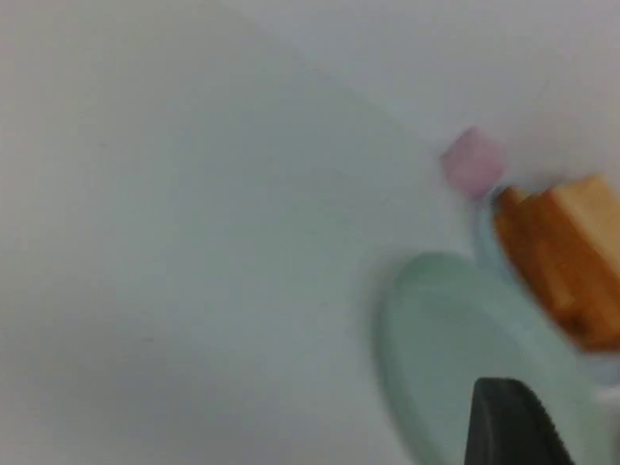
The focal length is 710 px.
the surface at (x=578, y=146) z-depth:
609 mm
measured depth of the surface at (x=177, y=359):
276 mm
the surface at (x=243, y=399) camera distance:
280 mm
